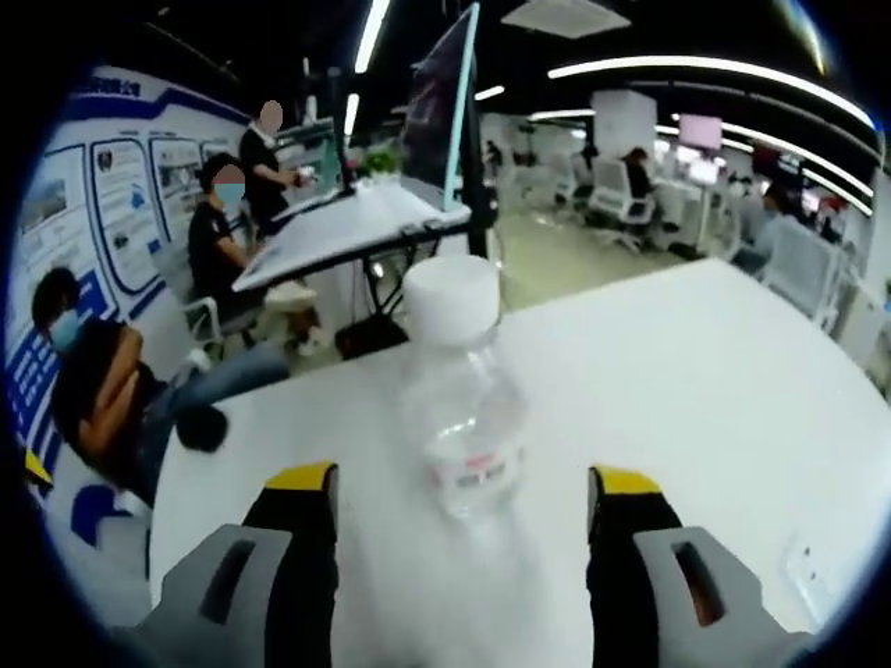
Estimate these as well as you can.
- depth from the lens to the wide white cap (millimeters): 90
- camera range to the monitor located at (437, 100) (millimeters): 259
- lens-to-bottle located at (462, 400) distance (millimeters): 111
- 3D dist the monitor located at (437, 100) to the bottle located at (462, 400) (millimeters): 334
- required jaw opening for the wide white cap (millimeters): 30
